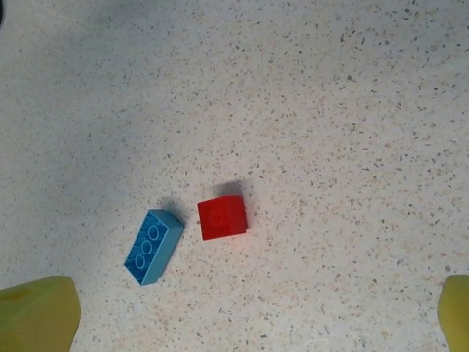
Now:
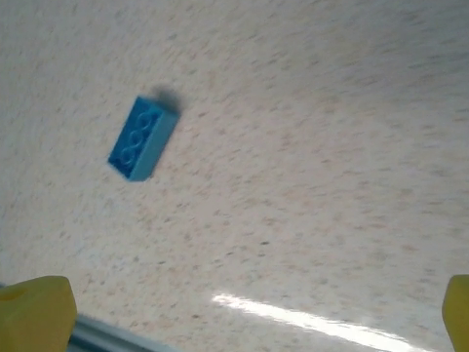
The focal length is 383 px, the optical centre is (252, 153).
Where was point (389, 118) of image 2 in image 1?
[350, 215]
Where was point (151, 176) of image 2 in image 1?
[163, 279]
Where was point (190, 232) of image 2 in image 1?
[200, 330]
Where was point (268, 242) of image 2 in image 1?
[267, 335]
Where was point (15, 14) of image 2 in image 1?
[43, 143]
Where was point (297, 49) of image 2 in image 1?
[268, 160]
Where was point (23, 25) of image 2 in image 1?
[50, 153]
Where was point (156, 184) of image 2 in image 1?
[168, 287]
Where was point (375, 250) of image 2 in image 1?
[358, 337]
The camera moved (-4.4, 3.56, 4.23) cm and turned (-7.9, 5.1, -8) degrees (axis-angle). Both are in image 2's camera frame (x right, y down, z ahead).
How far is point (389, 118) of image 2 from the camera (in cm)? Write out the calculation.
Same point in image 1: (350, 215)
Lens distortion: small
Corrected for the turn = (350, 215) rotated by (7.9, -5.1, 8) degrees = (308, 171)
Disparity in x = 308 - 389 = -81 px
Pixels from centre = 308 - 252 = 56 px
Depth = (focal length × move right - pixels from centre × move ahead) / disparity = (383 × (-4.4) - 56 × 4.23) / (-81) = (-1685.2 - 236.88) / (-81) = -1922.08 / (-81) = 23.7 cm
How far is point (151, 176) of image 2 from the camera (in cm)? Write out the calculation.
Same point in image 1: (163, 279)
Lens distortion: small
Corrected for the turn = (163, 279) rotated by (7.9, -5.1, 8) degrees = (117, 210)
Disparity in x = 117 - 151 = -34 px
Pixels from centre = 117 - 252 = -135 px
Depth = (focal length × move right - pixels from centre × move ahead) / disparity = (383 × (-4.4) - (-135) × 4.23) / (-34) = (-1685.2 - (-571.05)) / (-34) = -1114.15 / (-34) = 32.8 cm
